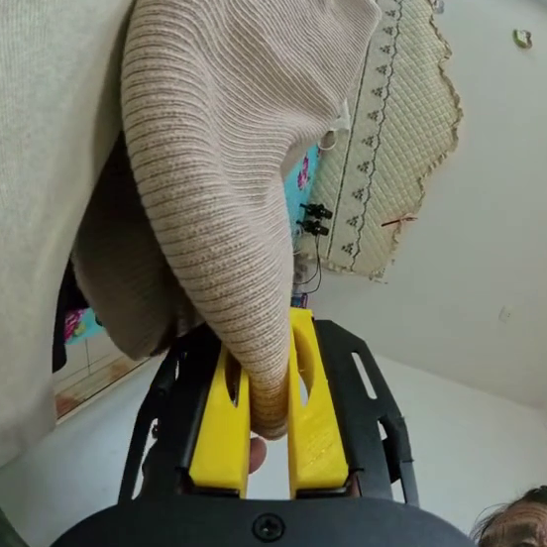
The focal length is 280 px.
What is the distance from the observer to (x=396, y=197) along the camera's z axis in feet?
5.847

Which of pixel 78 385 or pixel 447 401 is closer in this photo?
pixel 78 385

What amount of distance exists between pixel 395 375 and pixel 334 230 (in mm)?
1177

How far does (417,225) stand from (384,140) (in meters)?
0.631

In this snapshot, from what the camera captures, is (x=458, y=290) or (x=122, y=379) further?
(x=458, y=290)

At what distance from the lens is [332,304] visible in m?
2.235

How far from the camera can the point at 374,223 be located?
1.849 meters

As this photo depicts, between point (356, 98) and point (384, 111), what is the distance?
0.207 m

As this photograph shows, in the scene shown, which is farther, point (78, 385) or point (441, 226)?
point (441, 226)

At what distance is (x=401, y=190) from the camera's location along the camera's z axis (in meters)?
1.767

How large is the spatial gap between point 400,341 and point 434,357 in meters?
0.346

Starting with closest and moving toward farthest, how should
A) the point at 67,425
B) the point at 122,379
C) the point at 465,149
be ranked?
the point at 67,425, the point at 122,379, the point at 465,149

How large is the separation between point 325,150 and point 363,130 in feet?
0.960

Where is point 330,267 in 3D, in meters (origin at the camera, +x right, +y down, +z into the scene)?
(0.429, -0.053, 2.090)

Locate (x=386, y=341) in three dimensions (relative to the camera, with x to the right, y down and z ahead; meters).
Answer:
(0.941, 0.535, 2.151)

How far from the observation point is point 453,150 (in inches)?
65.37

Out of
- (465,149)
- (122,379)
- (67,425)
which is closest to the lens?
(67,425)

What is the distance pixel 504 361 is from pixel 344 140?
2.227 m

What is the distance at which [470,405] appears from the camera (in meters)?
1.689

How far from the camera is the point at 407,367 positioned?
212.0 centimetres

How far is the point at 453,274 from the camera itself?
187.5cm

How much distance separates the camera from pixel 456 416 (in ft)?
5.049

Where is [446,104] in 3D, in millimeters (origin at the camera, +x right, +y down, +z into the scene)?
(1219, -1232, 1588)
